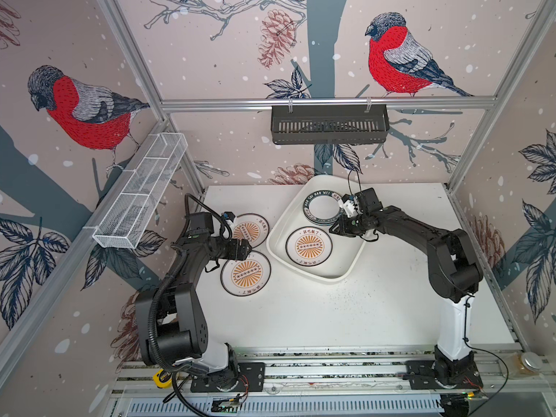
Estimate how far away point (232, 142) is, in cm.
109.5
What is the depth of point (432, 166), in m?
1.201
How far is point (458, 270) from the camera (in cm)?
56.0
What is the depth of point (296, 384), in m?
0.740
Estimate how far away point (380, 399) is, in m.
0.716
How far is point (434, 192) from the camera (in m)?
1.217
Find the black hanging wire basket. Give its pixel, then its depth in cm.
(306, 126), 106.9 cm
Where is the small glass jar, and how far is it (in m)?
(526, 364), 0.673 m
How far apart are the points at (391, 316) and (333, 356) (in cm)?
22.3
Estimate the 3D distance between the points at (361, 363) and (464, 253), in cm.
46.3
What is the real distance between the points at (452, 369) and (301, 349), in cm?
41.8
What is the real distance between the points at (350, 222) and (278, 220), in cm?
28.6
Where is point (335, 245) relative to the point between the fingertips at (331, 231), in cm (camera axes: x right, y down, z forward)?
1.9, 5.8, 5.3
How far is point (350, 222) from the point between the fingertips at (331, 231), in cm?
11.5
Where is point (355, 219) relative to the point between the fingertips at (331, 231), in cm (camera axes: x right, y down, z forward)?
7.1, -4.6, -10.4
